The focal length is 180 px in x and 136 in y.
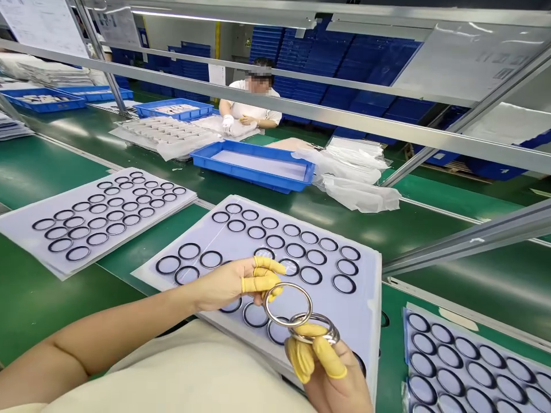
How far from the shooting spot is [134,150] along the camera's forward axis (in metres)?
0.980

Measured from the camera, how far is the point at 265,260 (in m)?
0.253

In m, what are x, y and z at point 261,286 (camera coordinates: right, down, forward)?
(-0.018, 0.126, 0.221)

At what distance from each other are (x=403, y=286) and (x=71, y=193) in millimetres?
1287

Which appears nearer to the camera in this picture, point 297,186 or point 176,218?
point 176,218

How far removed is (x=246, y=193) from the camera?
3.356 ft

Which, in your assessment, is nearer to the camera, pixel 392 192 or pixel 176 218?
pixel 176 218

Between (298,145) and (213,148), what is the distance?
2.439 feet

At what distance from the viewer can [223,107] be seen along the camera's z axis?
49.87 inches

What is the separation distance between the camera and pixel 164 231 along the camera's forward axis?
0.605 m

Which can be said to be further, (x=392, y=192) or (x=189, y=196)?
(x=392, y=192)

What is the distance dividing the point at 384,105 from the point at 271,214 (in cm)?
327.1

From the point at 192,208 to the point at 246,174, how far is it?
0.308 meters

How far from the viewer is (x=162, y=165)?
95.0 centimetres

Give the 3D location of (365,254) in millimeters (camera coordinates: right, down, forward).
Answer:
(244, 177, 569)

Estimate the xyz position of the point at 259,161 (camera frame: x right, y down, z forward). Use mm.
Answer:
(-99, -347, 1042)

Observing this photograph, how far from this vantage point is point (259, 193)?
1019 millimetres

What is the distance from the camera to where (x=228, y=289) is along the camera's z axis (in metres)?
0.208

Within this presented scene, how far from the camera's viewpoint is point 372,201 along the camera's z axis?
964 mm

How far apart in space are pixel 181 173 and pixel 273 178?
579mm

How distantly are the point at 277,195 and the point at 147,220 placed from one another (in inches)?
26.22
